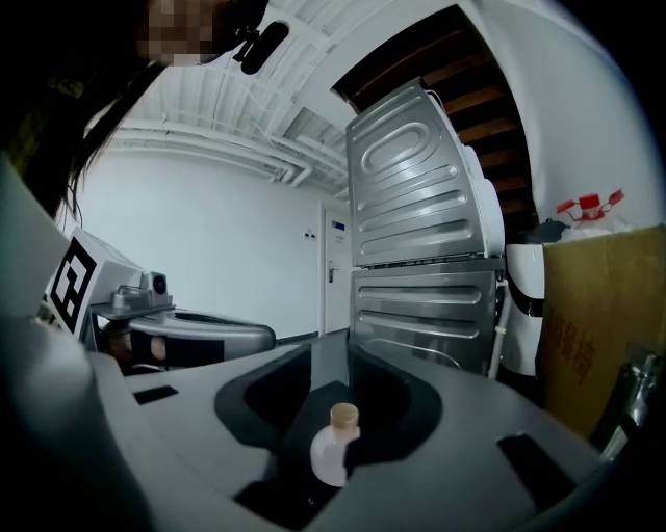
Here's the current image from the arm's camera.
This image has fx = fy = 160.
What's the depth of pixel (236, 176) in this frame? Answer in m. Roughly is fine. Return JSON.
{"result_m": 1.6}
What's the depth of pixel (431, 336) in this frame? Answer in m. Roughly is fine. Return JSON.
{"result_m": 0.4}
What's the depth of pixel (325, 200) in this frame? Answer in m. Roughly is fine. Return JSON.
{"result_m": 2.4}
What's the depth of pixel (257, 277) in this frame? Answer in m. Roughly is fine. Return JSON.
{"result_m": 1.7}
